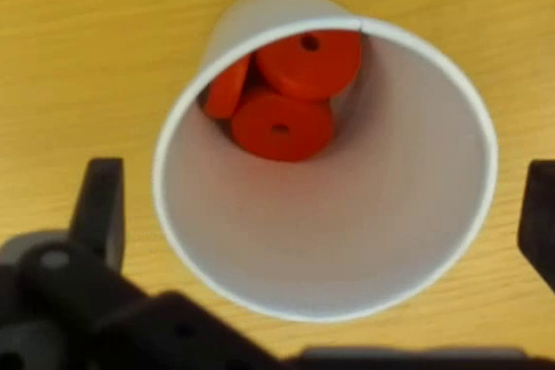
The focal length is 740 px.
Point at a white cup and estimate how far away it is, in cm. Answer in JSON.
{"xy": [320, 236], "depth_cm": 23.6}
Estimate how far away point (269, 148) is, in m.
0.275
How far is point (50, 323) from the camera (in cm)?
10.8
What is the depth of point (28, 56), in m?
0.297
